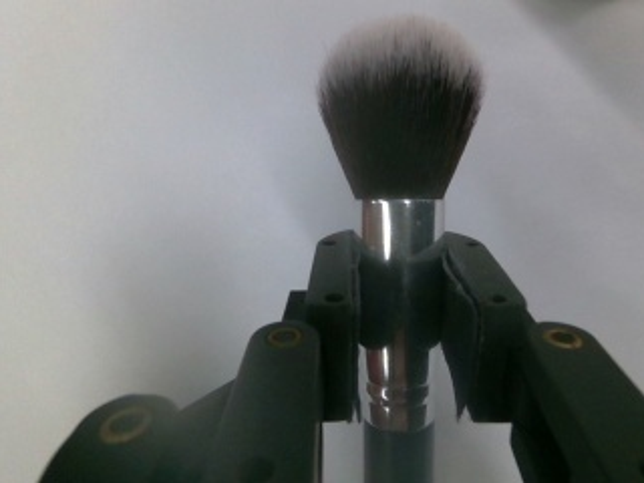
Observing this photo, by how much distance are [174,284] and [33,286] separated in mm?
56

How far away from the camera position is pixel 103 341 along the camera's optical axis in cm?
16.8

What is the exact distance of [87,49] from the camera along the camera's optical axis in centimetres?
19.3

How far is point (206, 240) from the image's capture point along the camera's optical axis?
16.9cm

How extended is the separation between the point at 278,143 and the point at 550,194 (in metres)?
0.104

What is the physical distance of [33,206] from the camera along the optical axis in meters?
0.182

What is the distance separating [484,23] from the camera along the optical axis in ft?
0.557

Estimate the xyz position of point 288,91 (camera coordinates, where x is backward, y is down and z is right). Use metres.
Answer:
(-0.176, -0.060, -0.013)

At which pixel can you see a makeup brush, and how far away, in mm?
(399, 111), 67 mm

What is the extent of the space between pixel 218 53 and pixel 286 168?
59 millimetres

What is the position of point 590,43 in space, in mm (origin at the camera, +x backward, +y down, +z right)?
(-162, -78, 105)

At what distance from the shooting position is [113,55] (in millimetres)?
191

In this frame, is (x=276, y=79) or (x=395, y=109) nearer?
(x=395, y=109)

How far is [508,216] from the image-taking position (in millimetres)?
154

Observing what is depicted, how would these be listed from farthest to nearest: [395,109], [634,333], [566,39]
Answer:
[566,39], [634,333], [395,109]

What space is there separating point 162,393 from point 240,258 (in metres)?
0.055

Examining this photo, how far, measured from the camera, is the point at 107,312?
16.9 cm

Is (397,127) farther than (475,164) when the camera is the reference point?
No
